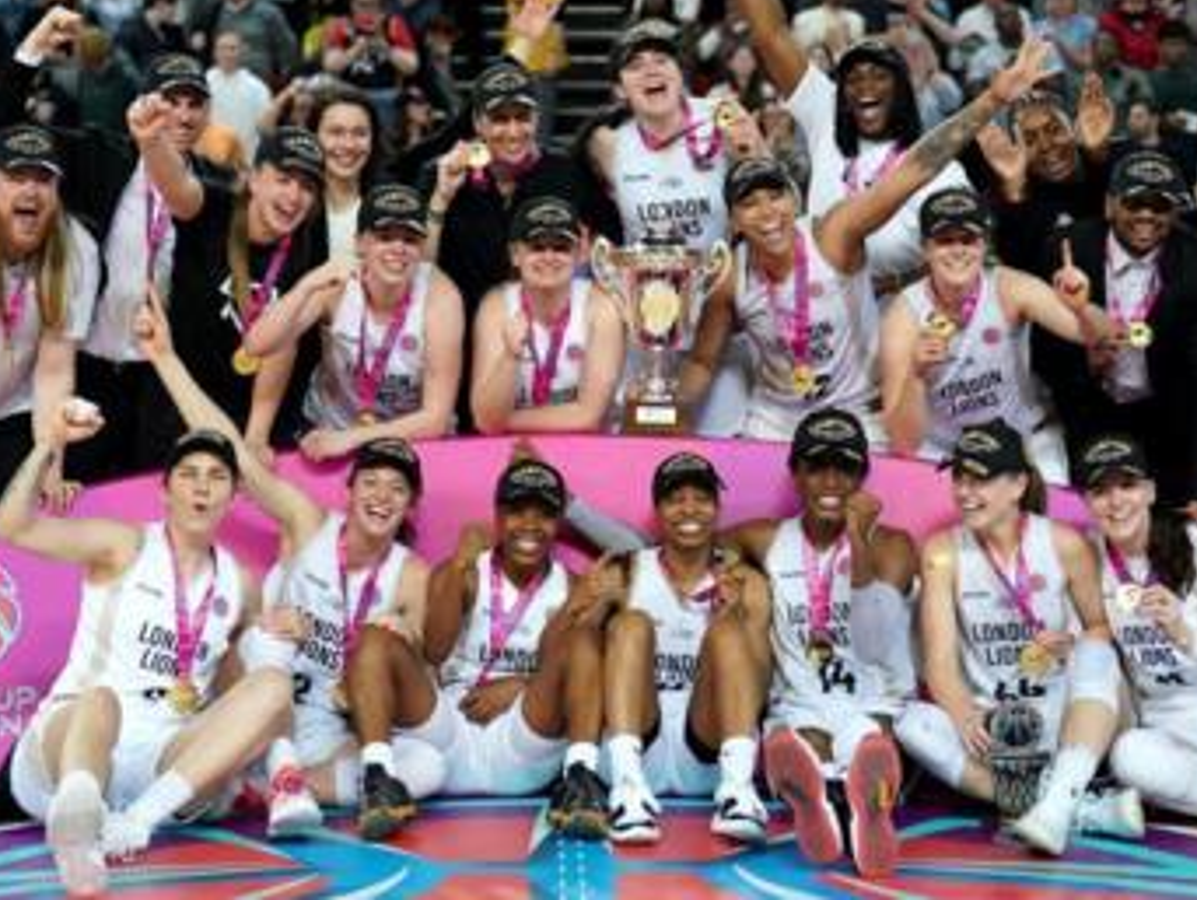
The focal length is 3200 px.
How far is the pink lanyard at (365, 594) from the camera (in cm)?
871.1
